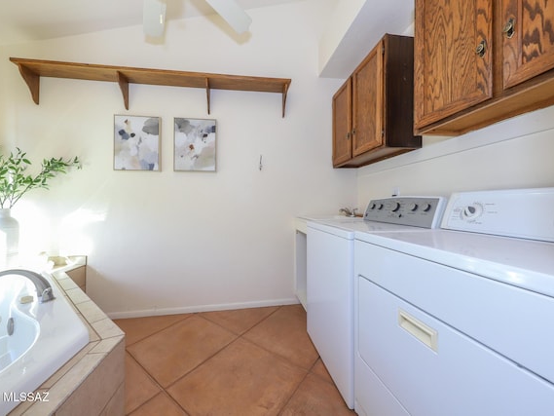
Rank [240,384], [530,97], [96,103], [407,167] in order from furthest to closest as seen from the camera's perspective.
[96,103] > [407,167] > [240,384] > [530,97]

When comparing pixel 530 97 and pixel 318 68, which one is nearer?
pixel 530 97

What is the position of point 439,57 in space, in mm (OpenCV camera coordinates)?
(697, -644, 975)

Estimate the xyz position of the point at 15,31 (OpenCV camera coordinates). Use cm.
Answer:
(-207, -139, 177)

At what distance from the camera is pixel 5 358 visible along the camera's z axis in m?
1.07

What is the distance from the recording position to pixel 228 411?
1.11 meters

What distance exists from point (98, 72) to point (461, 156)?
8.68 feet

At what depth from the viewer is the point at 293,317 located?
2002mm

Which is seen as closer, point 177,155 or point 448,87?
point 448,87

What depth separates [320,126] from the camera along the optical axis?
2.27 meters

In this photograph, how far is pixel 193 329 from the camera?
1.81 meters

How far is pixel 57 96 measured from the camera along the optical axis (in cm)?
190

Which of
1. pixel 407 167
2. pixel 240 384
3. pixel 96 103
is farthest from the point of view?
pixel 96 103

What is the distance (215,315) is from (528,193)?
2.16 metres

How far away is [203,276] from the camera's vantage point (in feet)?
6.96

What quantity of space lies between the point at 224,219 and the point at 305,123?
1235 mm

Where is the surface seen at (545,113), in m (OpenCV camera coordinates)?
(1.03, -0.36, 0.88)

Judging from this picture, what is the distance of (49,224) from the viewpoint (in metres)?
1.91

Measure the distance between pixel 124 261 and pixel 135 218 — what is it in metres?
0.39

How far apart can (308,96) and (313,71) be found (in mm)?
255

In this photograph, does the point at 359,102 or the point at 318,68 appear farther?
the point at 318,68

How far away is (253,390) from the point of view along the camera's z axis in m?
1.23

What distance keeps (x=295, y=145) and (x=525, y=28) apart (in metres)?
1.65
